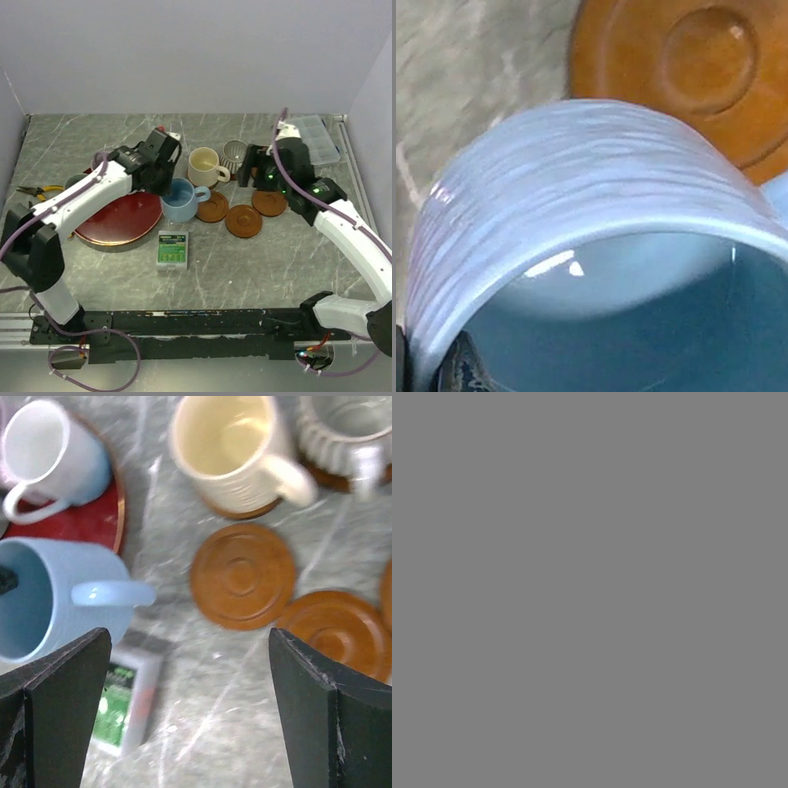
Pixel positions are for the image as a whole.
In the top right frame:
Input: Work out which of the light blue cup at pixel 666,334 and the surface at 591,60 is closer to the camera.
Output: The light blue cup at pixel 666,334
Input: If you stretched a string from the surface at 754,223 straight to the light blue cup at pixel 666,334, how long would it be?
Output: 8.1 cm
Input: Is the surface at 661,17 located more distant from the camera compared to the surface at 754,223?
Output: Yes
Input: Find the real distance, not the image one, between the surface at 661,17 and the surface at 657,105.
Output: 3.3 cm
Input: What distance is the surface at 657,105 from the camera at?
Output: 27.0 cm
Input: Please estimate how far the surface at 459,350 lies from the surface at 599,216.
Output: 3.6 cm
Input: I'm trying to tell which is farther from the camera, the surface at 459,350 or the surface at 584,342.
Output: The surface at 584,342
